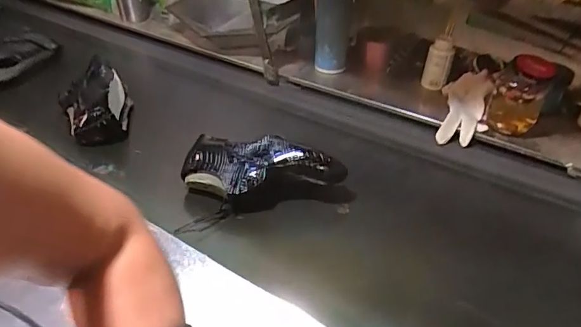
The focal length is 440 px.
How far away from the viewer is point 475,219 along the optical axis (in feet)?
2.23

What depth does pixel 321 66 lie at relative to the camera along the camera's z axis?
3.193ft

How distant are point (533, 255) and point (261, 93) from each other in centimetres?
59.7

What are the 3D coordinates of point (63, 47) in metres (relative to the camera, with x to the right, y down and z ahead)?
(-0.554, -0.282, 1.075)

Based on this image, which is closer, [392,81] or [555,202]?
[555,202]

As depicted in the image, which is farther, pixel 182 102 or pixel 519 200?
pixel 182 102

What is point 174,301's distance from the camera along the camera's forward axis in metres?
0.32

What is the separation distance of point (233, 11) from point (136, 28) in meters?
0.25

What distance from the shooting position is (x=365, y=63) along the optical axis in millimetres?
1015

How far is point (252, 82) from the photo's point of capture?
1.00 metres

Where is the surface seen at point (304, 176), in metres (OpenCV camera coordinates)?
(0.021, 0.020, 0.672)

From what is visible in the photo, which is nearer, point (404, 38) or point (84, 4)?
point (404, 38)

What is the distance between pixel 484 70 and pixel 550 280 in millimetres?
428

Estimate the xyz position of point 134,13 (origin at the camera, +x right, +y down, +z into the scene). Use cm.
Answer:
(-39.7, -38.2, 112.4)

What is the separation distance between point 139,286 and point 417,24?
2.763 ft

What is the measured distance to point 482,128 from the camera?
0.81 meters

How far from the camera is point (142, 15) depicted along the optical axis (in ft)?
3.73

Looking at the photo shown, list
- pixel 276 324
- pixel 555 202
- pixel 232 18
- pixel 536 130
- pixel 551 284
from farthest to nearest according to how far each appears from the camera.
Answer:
1. pixel 232 18
2. pixel 536 130
3. pixel 555 202
4. pixel 551 284
5. pixel 276 324

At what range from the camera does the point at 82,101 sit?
2.623 ft

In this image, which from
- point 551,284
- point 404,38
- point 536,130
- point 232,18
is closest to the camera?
point 551,284

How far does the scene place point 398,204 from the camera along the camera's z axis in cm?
70.2

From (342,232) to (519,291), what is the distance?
10.04 inches

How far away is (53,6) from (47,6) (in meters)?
0.03
